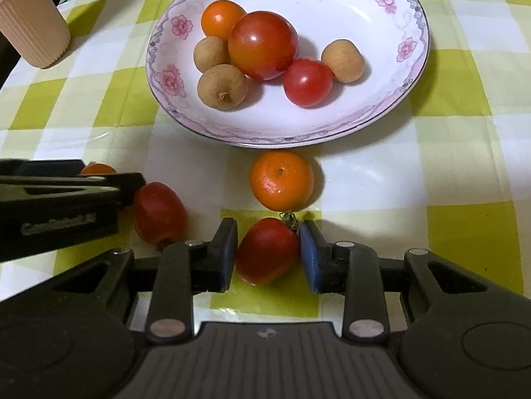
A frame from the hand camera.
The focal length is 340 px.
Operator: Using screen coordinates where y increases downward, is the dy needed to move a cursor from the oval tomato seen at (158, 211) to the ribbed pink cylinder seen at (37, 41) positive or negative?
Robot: negative
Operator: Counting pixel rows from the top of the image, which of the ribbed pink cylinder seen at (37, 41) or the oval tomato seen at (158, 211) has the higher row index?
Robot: the oval tomato
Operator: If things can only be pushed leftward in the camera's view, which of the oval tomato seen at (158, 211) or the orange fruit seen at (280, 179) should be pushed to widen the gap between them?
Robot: the oval tomato
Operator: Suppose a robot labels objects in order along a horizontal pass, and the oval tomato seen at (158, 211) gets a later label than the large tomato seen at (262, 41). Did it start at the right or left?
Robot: right
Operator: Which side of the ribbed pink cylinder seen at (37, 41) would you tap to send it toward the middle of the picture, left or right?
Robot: left
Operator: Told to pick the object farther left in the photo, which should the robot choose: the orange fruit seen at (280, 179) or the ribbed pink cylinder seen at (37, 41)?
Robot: the ribbed pink cylinder
